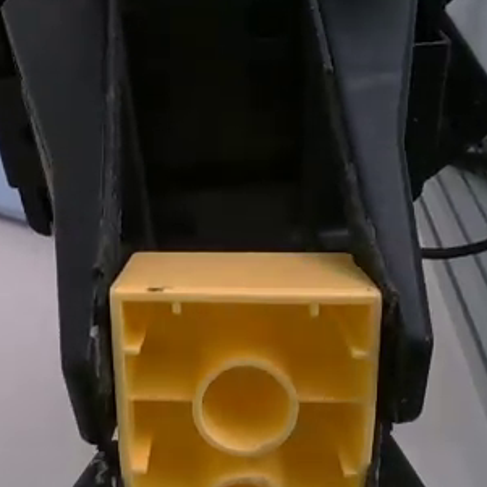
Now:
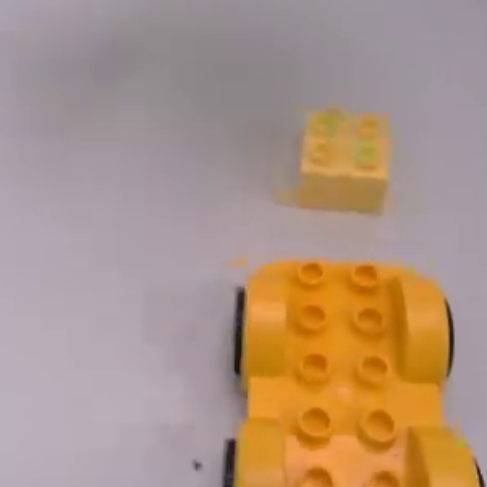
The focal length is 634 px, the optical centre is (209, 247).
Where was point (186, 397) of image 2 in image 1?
out of view
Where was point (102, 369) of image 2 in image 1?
out of view
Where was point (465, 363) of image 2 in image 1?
out of view
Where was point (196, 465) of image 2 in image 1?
out of view
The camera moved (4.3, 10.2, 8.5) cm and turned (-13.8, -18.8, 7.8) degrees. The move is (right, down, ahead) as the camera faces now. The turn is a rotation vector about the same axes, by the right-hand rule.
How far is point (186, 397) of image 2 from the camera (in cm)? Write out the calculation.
Match in image 1: out of view, so can't triangulate
Estimated depth ≈ 18.8 cm
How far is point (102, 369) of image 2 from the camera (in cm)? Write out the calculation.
Match in image 1: out of view, so can't triangulate
Estimated depth ≈ 19.5 cm
